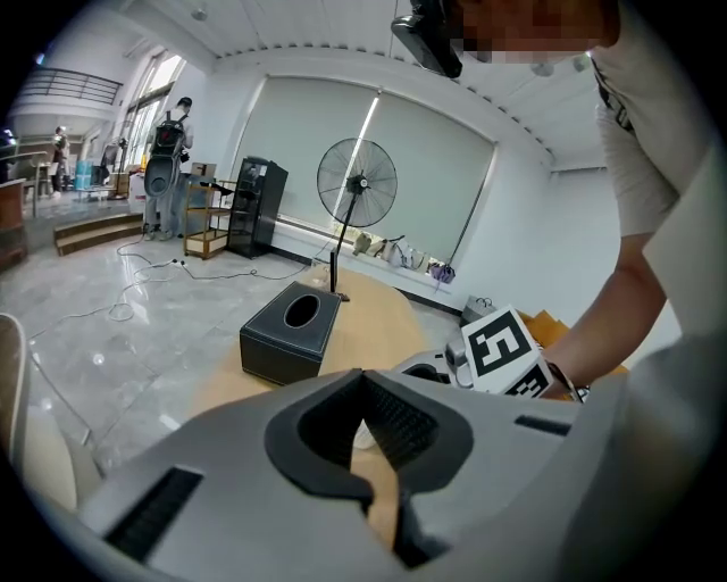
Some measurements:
is the camera less than 0.9 ft away from point (268,343)
(A) Yes
(B) No
-> A
Camera-to-point (259,268) range?
(A) 5.5 ft
(B) 3.1 ft
-> A
Quick one: point (437,362) nearer the lens than point (424,152)?
(A) No
(B) Yes
-> B
What's the depth to point (325,237)?
(A) 3.8 ft
(B) 7.7 ft
-> B
What's the distance from my viewpoint to point (475,246)?
(A) 13.2 ft
(B) 6.7 ft
-> B
What depth would a depth sensor at the camera report for point (227,176)?
(A) 6.5 ft
(B) 4.6 ft
(C) 9.2 ft
-> A
What is the true 3D distance from point (227,176) to point (424,152)?
(A) 9.4 ft
(B) 6.2 ft
-> A
